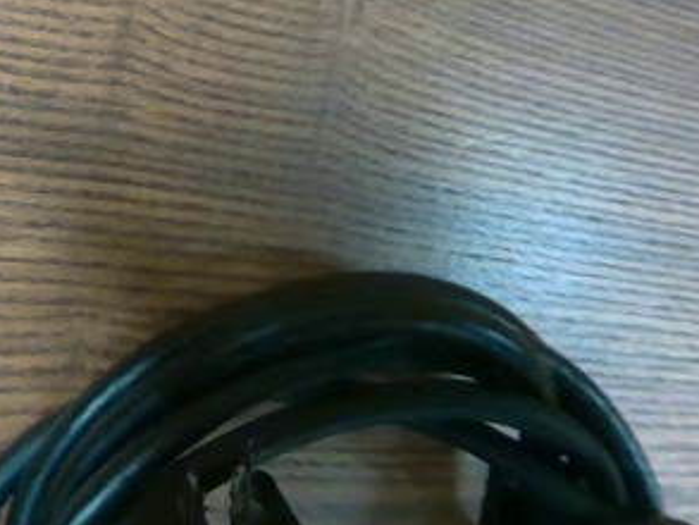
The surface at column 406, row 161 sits 14.2 centimeters from the camera.
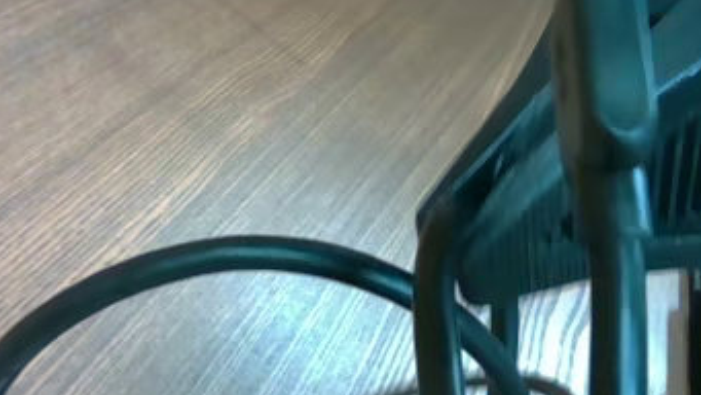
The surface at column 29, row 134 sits 34.7 centimeters from the camera.
